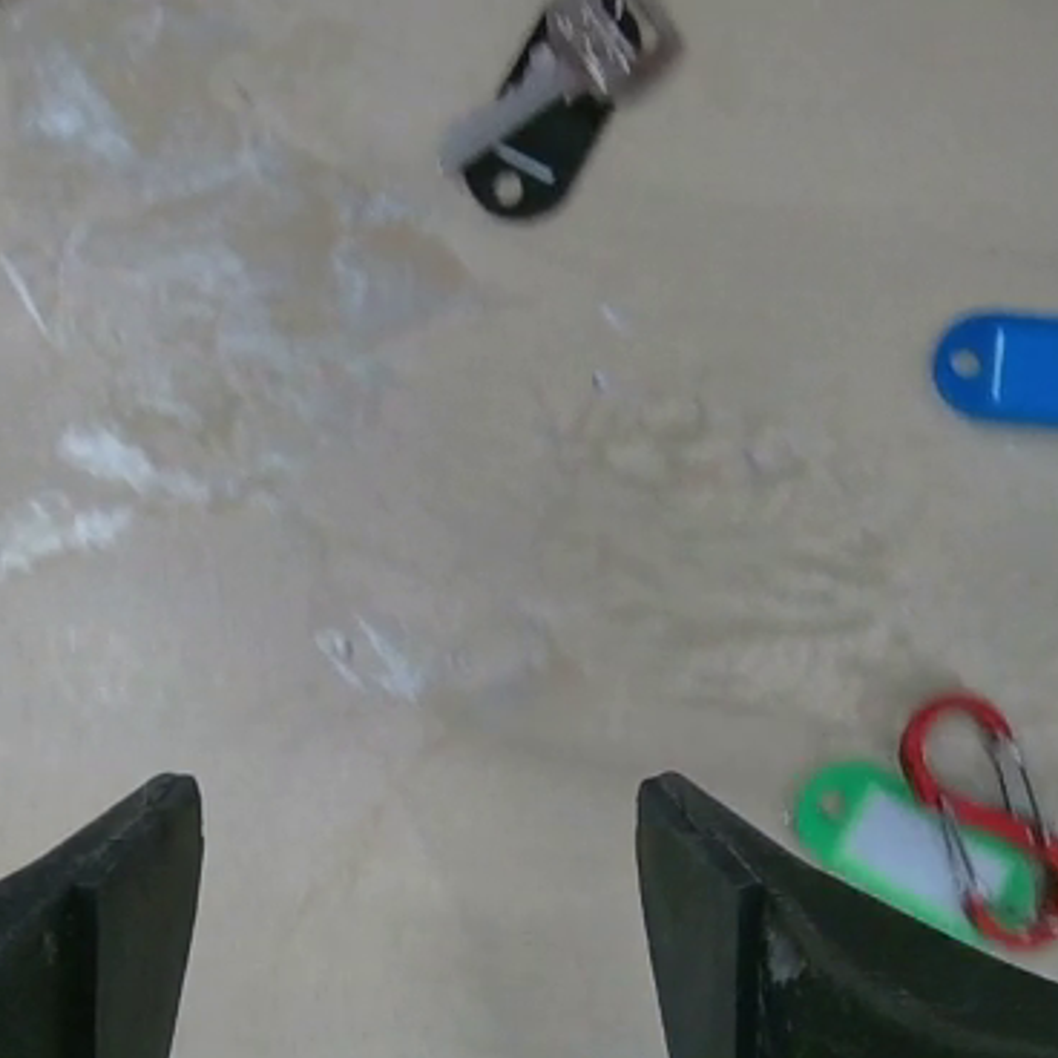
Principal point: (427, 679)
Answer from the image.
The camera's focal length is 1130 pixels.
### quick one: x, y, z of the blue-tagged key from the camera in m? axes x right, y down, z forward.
(0.113, -0.060, 0.216)

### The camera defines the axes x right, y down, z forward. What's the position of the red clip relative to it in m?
(0.112, 0.028, 0.215)

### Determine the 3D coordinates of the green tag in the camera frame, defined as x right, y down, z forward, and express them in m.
(0.084, 0.028, 0.221)

